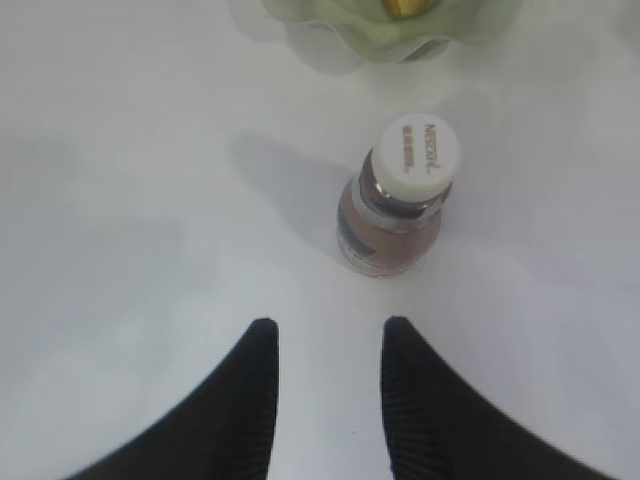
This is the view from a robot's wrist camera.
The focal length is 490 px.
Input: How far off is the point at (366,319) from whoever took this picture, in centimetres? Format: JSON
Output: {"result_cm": 32.8}
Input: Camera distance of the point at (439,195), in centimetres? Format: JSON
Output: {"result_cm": 19.2}
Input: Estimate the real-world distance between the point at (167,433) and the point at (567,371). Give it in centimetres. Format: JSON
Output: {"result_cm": 30.9}
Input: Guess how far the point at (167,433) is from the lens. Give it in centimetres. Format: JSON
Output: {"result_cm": 7.2}
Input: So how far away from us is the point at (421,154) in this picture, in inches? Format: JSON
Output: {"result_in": 7.0}
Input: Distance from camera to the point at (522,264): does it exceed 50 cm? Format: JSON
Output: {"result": false}
